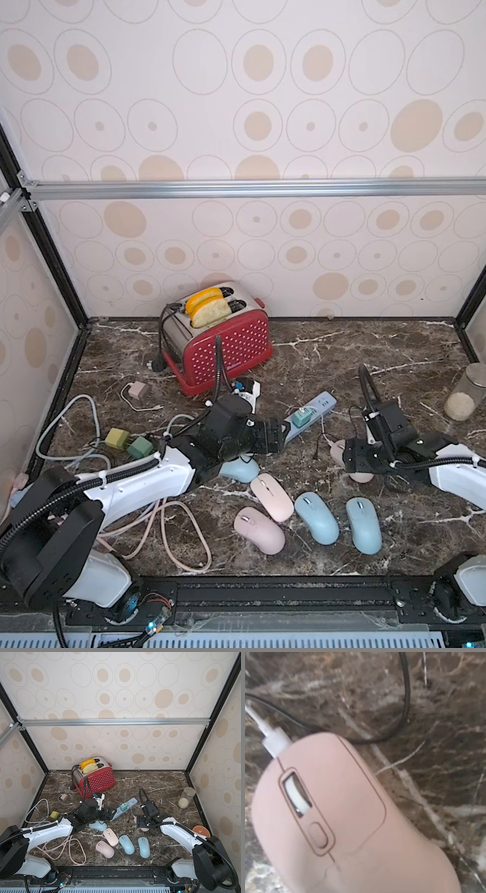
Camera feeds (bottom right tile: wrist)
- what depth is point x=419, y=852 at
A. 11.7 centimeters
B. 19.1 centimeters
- A
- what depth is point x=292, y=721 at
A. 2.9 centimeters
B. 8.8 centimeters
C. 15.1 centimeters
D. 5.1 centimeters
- C
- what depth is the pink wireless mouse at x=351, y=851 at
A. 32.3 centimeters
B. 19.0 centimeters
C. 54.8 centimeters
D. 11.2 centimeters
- D
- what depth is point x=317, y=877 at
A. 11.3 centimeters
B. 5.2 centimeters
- A
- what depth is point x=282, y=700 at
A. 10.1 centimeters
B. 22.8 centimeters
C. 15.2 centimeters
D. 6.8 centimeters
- C
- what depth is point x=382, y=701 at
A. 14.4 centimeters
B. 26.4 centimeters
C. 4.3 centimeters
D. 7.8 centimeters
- A
